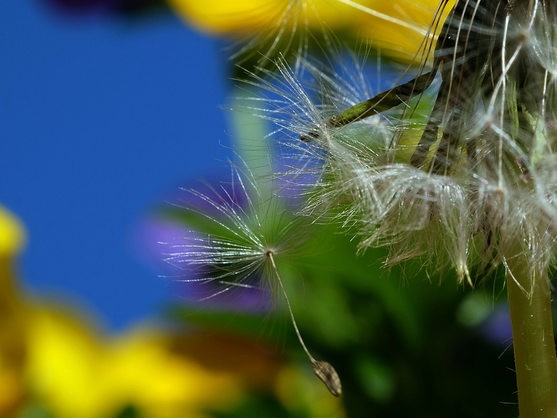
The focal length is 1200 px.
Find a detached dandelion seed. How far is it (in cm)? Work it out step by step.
Location: (247, 250)
Endpoints: (198, 191), (341, 393)
Size in pixels = sqrt((341 - 198)^2 + (393 - 191)^2) = 247 px
True size ≈ 1.5 cm
Distance = focal length * true size / size in pixels = 1200 * 1.5 / 247 = 7.3 cm
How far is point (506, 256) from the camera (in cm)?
6.5
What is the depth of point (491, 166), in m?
0.065
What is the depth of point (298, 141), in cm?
7.1
